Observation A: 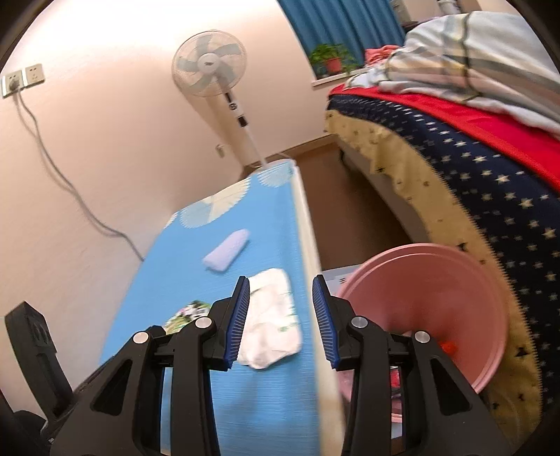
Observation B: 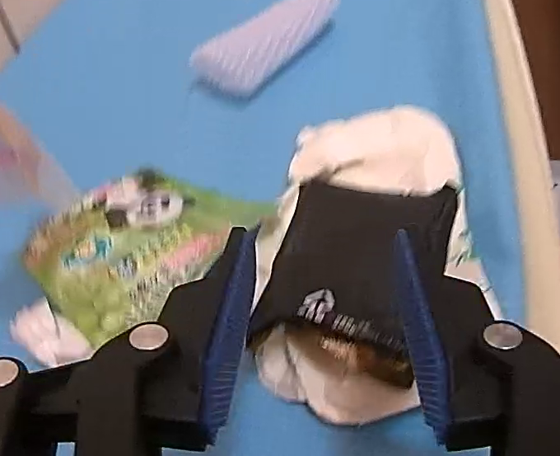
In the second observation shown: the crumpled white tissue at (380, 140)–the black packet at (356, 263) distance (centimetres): 8.2
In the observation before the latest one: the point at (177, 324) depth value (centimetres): 28.0
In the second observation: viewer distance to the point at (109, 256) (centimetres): 22.7
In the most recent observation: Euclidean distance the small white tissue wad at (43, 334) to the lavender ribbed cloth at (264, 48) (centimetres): 19.9
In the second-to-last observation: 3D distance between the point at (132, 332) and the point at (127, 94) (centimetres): 83.0
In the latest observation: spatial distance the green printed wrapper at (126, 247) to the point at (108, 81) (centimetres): 19.4
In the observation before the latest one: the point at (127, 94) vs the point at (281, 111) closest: point at (127, 94)
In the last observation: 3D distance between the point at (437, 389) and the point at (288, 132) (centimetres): 20.3
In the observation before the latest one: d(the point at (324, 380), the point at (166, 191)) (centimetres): 78.0
